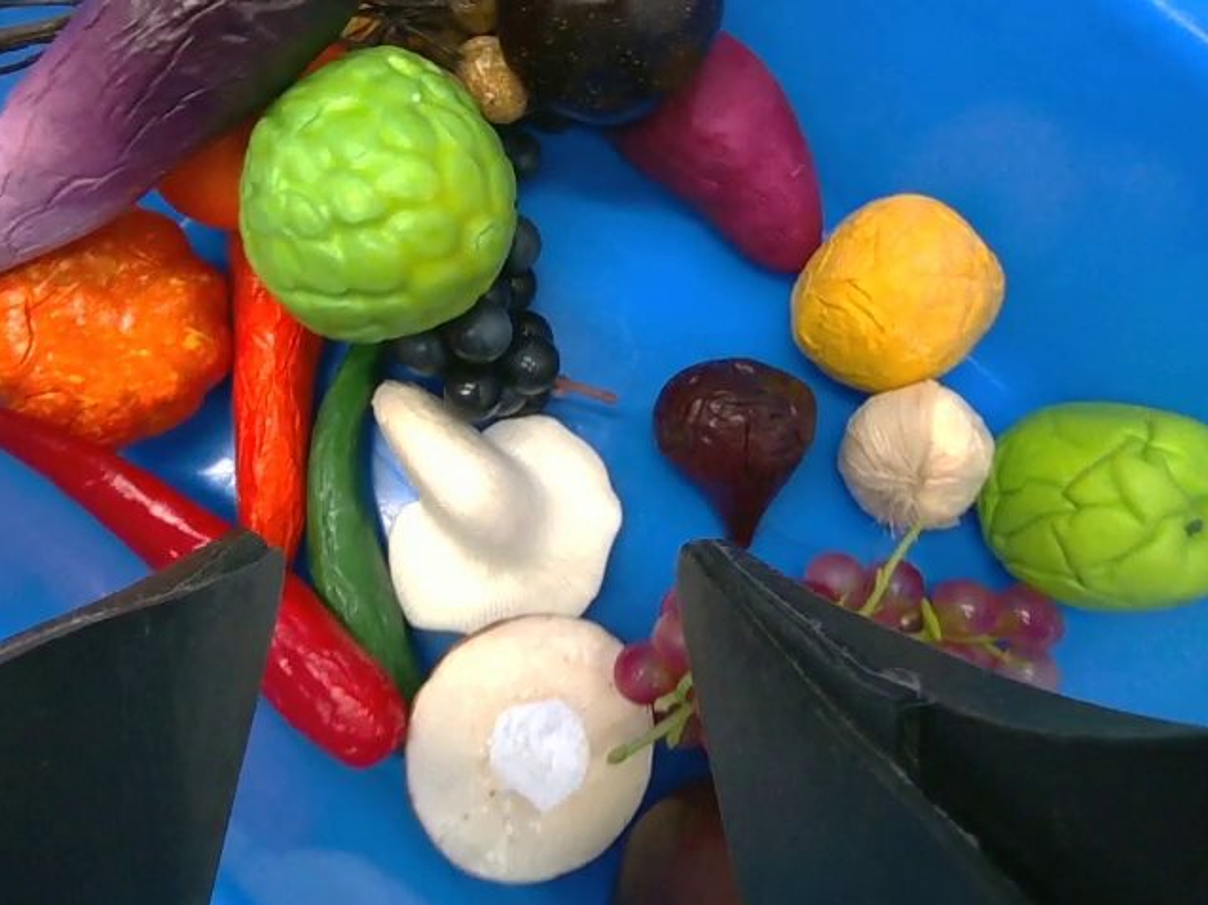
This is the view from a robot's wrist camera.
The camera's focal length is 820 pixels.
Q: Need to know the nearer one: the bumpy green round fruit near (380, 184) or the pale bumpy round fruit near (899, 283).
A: The bumpy green round fruit is the nearer one.
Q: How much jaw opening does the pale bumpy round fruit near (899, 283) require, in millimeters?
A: About 55 mm.
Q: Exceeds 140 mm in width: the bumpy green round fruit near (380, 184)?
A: No
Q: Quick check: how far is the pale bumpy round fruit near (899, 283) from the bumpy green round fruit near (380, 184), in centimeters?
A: About 16.1 cm.
